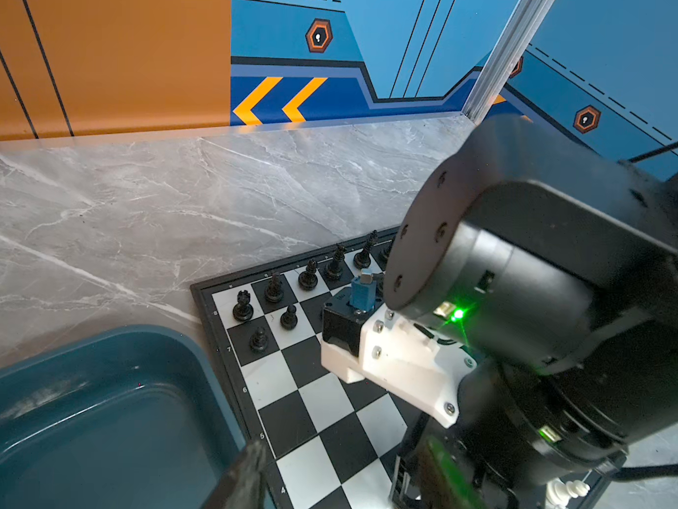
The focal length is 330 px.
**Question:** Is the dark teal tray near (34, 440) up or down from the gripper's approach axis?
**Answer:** Down

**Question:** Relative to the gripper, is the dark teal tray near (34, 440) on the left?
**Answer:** Yes

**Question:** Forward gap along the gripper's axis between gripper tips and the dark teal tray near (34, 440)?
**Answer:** Approx. 9.2 centimeters

